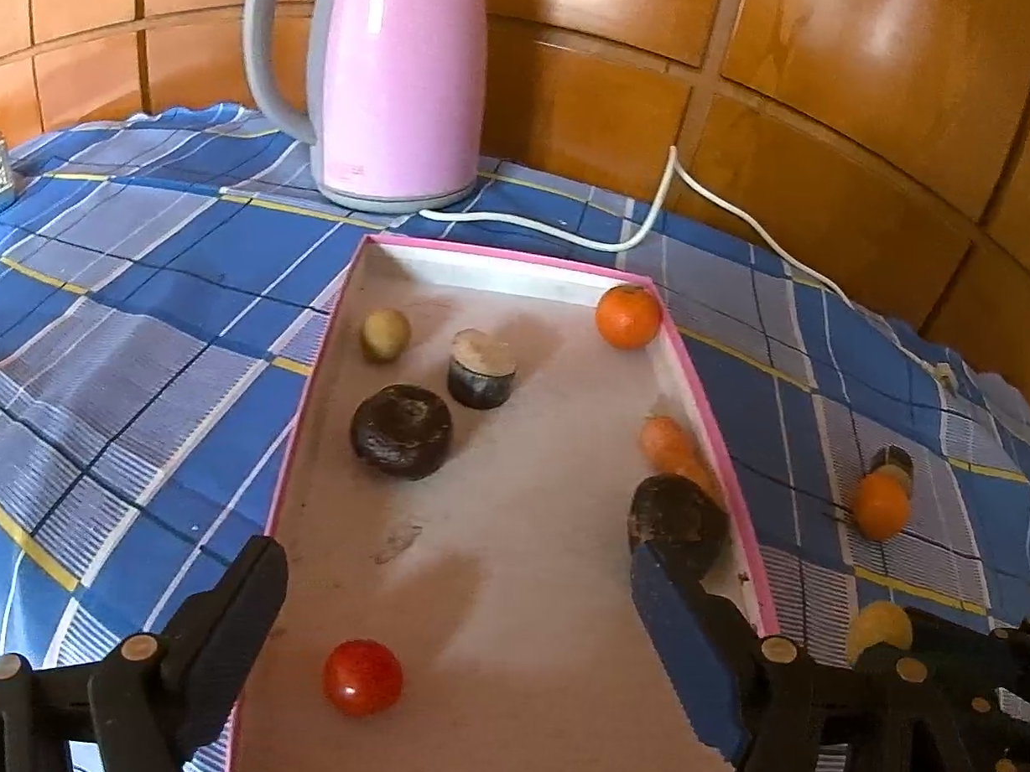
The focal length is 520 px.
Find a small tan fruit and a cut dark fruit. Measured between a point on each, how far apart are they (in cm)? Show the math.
Small tan fruit: at (385, 334), depth ≈ 25.1 cm
Cut dark fruit: at (891, 461), depth ≈ 23.9 cm
Difference across the image ≈ 31.9 cm
Depth difference = 25.1 - 23.9 = 1.2 cm
Distance = √(difference across the image² + depth difference²) = √(31.9² + 1.2²) = 31.9 cm
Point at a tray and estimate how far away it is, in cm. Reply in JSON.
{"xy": [703, 421], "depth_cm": 23.1}
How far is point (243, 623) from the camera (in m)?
0.082
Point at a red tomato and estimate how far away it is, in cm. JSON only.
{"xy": [361, 676], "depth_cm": 13.7}
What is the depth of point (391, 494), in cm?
21.0
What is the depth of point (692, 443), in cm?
23.6
